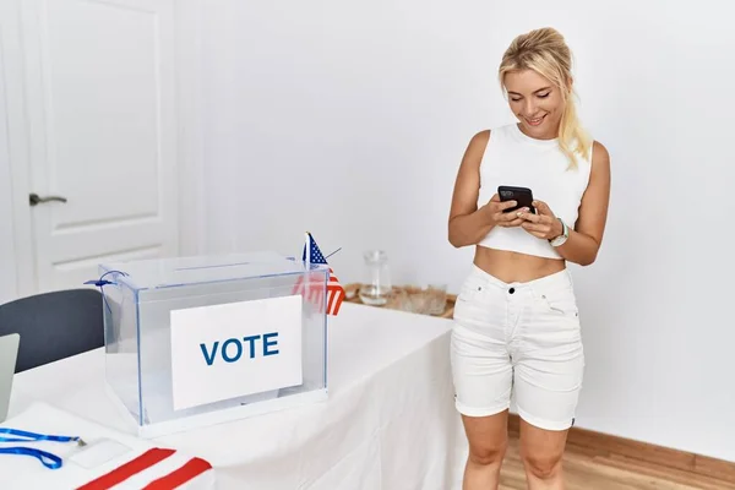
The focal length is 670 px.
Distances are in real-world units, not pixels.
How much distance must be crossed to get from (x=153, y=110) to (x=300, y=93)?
0.71 metres

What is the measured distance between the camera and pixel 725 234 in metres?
2.31

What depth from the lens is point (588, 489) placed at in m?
2.33

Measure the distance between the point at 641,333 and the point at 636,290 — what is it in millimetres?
162

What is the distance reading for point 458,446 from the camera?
1794mm

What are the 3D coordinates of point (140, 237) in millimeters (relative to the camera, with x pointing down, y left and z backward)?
(-37, 1068, -3152)

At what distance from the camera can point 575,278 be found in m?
2.54

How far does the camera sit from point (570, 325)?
1.51m

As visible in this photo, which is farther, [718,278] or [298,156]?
[298,156]

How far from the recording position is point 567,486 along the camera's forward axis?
234 cm

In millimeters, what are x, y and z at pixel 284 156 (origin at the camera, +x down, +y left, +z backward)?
(-417, 388, -3146)

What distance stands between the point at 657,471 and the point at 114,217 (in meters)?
2.46

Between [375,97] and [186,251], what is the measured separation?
1.30 m

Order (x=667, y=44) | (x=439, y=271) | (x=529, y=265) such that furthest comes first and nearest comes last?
(x=439, y=271), (x=667, y=44), (x=529, y=265)

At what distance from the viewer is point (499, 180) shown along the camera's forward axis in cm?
160

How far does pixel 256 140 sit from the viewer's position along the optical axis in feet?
10.5

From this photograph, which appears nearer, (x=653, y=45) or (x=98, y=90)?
(x=653, y=45)

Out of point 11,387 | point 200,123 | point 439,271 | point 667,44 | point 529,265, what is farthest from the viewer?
point 200,123

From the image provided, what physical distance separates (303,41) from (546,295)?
6.46ft

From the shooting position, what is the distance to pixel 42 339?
66.9 inches

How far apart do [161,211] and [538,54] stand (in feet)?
7.53

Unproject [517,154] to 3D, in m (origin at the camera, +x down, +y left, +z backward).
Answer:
(-0.21, -0.35, -1.58)

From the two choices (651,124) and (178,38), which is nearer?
(651,124)
